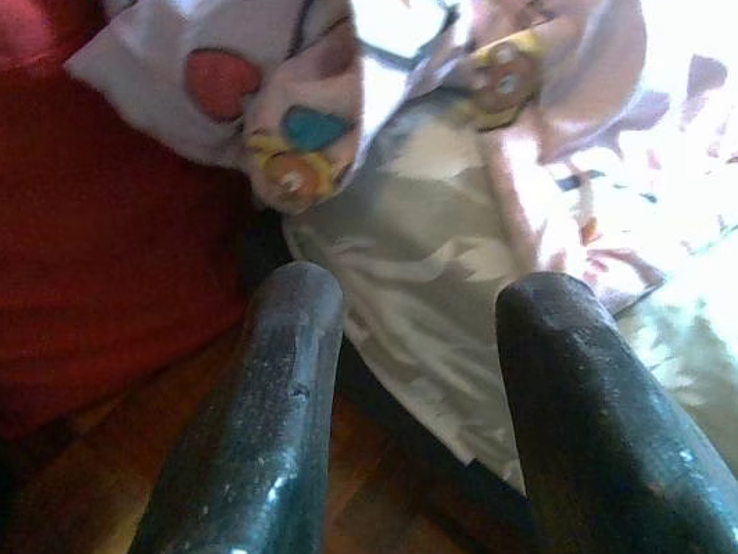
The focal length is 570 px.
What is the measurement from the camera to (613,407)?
63 millimetres

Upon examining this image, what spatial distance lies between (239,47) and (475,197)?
19.8 cm

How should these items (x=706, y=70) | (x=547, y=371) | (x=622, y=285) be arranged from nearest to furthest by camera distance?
1. (x=547, y=371)
2. (x=622, y=285)
3. (x=706, y=70)

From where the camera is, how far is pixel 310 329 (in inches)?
3.02

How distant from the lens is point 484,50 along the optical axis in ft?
1.221

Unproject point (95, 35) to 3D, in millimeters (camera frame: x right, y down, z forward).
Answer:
(-197, -173, 397)

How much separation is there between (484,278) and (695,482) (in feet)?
1.087

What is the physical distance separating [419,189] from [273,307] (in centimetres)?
32.4

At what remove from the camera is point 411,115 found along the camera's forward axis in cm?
40.2

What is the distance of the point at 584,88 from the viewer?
372 mm

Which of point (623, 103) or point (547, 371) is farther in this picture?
point (623, 103)

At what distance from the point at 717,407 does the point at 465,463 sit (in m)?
0.236

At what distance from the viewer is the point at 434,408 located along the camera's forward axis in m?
0.506

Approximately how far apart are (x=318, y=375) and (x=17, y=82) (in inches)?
16.42

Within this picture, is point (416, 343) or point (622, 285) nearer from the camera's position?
point (622, 285)

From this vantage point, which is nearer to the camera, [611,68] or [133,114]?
[611,68]

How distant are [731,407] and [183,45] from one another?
43.0 cm

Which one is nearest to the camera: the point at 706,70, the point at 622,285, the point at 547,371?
the point at 547,371

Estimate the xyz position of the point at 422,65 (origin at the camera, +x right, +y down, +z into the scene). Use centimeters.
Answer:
(3.6, -14.2, 37.2)

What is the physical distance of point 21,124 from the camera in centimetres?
40.5

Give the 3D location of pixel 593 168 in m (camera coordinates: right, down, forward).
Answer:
(0.155, -0.075, 0.381)

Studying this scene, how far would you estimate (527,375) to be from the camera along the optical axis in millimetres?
85

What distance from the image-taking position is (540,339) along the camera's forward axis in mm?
82
